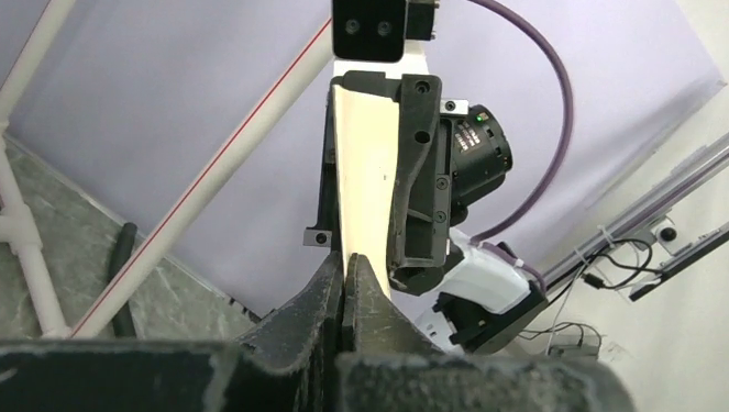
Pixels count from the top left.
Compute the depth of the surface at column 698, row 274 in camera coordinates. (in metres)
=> 1.072 metres
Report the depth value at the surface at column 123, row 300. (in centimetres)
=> 51.0 centimetres
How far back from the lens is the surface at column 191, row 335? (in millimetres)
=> 739 millimetres
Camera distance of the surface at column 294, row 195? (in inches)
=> 32.1 inches
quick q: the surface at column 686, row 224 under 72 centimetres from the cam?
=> No
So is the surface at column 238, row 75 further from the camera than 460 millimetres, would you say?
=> Yes
